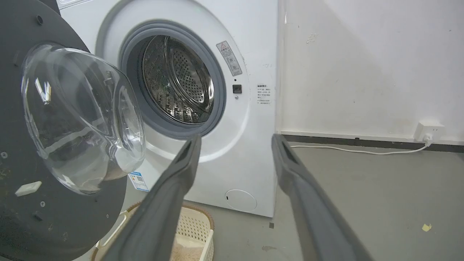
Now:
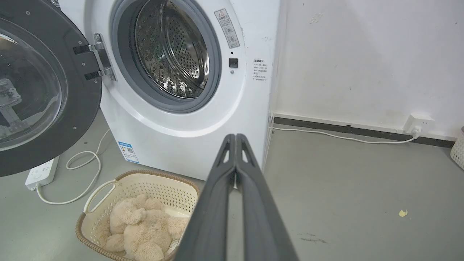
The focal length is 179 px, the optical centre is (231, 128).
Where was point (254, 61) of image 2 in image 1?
[257, 86]
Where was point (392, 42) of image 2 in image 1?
[390, 54]
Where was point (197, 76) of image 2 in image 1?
[202, 100]
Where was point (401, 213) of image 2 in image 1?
[424, 227]
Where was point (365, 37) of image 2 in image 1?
[363, 51]
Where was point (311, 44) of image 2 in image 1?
[310, 62]
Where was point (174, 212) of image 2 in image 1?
[186, 242]
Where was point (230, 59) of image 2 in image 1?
[233, 86]
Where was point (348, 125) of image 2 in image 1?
[356, 138]
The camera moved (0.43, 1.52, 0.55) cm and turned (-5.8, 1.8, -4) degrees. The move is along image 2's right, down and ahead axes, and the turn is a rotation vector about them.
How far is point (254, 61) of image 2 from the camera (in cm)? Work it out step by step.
Match in image 1: (257, 86)
Lens distortion: small
With the camera's turn undone = (257, 86) rotated by (5.8, -1.8, 4) degrees = (256, 68)
Disparity in y = 68 − 61 = 7 px, too small to triangulate
Depth by eye ≈ 38.8 cm
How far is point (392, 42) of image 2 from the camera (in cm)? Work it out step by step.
Match in image 1: (390, 54)
Lens distortion: too large to triangulate
Depth by eye ≈ 70.4 cm
